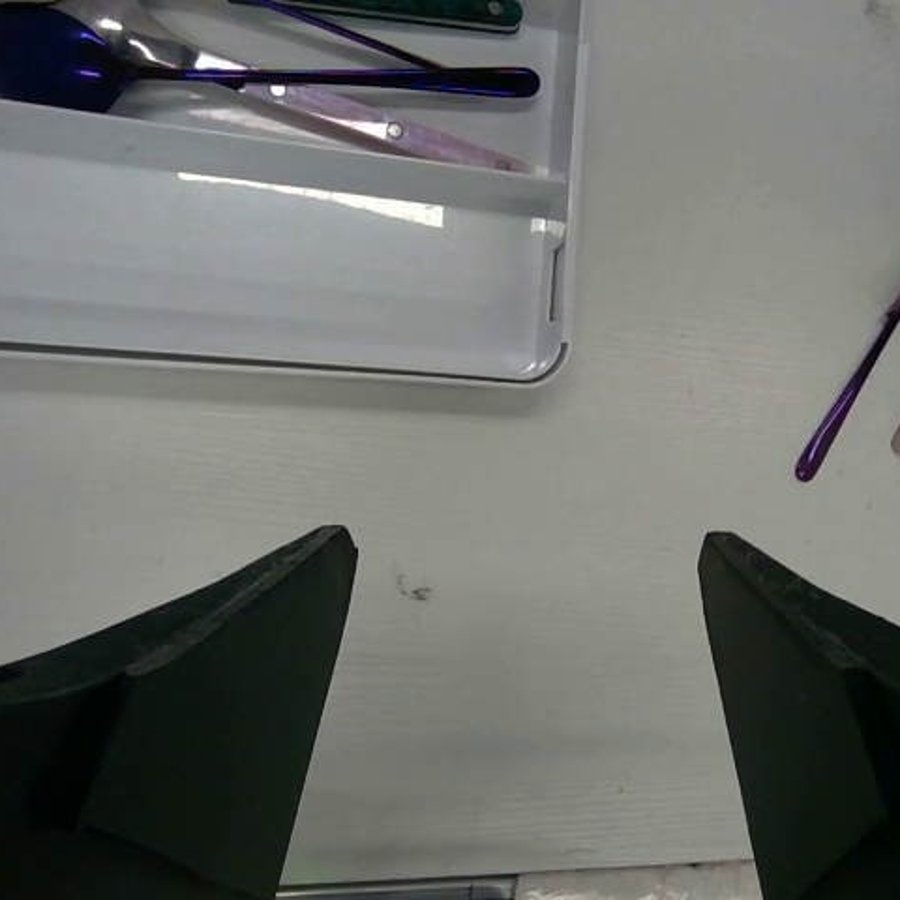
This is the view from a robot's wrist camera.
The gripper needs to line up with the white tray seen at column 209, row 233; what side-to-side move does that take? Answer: Just about 13.2 centimeters left.
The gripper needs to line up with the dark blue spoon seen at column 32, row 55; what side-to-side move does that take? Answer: Just about 18.2 centimeters left.
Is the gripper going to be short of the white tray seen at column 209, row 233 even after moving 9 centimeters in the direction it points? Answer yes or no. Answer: Yes
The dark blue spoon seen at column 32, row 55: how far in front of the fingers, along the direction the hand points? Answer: Approximately 19.4 centimeters.
